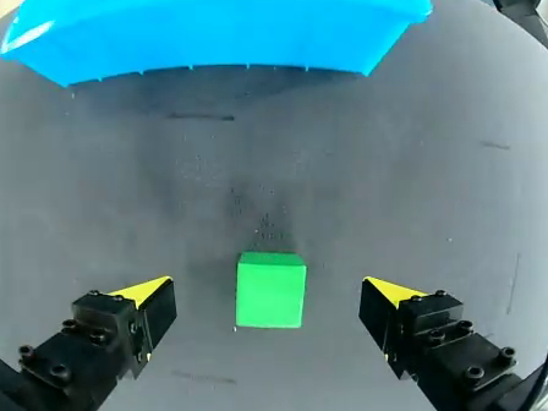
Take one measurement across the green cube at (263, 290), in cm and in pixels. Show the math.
Real size: about 2.9 cm
Edge pixels: (236, 290), (305, 290)
Size in pixels = 305 - 236 = 69 px
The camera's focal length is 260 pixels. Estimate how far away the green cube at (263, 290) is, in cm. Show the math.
Depth = focal length * real size / size in pixels = 260 * 2.9 / 69 = 10.9 cm
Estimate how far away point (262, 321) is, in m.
0.101
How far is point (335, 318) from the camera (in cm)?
13.0
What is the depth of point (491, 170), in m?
0.140
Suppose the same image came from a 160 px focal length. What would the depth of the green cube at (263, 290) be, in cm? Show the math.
Depth = focal length * real size / size in pixels = 160 * 2.9 / 69 = 6.7 cm
